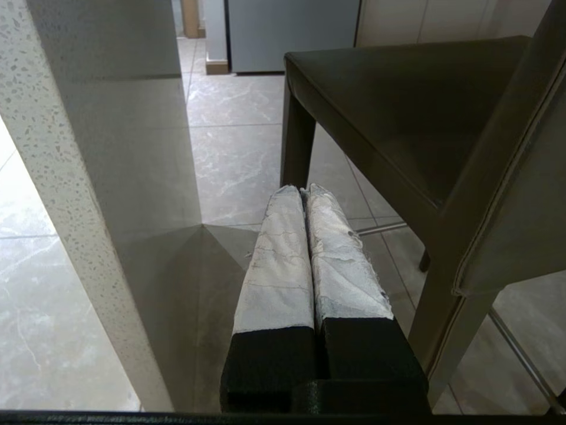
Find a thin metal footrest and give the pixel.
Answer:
[515, 348]

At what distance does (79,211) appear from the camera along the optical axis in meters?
0.29

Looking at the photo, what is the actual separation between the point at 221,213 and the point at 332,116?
74.2cm

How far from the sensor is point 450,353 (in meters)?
0.33

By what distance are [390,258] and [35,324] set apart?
0.86 meters

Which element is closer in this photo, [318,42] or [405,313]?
[405,313]

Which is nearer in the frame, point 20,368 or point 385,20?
point 20,368

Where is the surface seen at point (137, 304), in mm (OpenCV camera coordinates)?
(-146, 92, 374)

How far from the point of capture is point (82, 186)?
0.896ft

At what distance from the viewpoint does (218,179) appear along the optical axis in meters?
1.25

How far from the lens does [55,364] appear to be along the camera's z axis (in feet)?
2.45

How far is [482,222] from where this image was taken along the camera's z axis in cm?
24.0

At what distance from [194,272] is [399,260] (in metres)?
0.53

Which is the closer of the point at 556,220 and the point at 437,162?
the point at 556,220

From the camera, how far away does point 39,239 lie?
101.0 centimetres

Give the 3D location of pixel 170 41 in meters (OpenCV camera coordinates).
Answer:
(-0.198, -0.298, 0.661)

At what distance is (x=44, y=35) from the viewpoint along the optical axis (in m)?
0.22

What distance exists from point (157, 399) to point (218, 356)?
29.5cm
